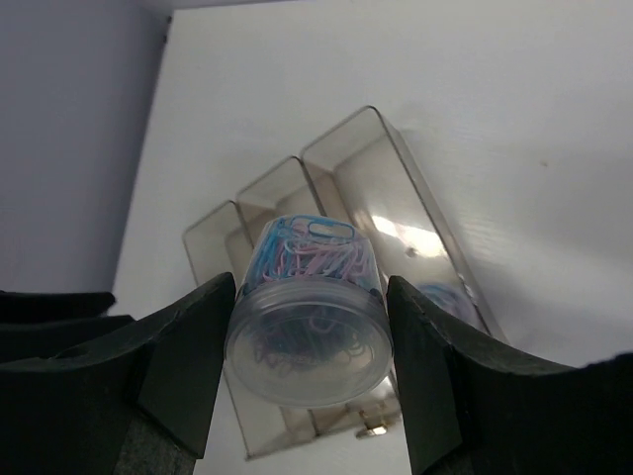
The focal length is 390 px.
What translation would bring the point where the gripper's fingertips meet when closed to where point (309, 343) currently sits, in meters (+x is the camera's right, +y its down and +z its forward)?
(0.000, 0.017, -0.021)

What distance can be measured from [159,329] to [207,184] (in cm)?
40.5

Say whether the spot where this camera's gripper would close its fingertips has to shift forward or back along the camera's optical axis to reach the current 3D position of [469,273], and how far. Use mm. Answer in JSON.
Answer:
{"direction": "forward", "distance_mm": 167}

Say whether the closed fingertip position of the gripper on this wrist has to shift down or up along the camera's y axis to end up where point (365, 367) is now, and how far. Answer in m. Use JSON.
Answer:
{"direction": "down", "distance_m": 0.027}

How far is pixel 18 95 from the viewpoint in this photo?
0.443 metres

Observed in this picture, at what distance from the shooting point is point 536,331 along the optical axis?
0.293 meters

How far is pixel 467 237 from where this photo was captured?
322 mm

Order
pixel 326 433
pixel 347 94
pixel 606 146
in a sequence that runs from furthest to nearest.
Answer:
pixel 347 94, pixel 326 433, pixel 606 146

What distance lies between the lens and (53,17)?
0.453 metres

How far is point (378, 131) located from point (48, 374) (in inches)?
13.05

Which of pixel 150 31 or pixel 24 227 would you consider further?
pixel 150 31

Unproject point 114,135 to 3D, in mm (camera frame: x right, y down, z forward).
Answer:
(-297, -141, 544)

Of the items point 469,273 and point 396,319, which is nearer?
point 396,319

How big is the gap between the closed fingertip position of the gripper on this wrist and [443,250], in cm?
21.1

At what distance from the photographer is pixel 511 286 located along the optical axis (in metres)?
0.303

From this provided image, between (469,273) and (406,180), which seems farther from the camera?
(406,180)

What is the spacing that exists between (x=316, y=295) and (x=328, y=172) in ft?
0.921

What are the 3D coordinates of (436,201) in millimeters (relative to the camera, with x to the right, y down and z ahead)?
(97, -29, 337)

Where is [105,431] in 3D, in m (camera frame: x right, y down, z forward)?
(-0.037, 0.033, 0.065)

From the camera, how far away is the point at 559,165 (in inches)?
11.53

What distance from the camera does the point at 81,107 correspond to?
0.501m

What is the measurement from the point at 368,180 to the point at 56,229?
42.4 cm

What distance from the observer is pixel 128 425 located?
2.80 inches

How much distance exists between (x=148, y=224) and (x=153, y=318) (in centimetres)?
46.6

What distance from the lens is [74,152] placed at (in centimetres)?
50.7

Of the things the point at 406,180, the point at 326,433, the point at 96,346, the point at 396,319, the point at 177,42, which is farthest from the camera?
the point at 177,42

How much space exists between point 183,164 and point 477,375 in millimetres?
494
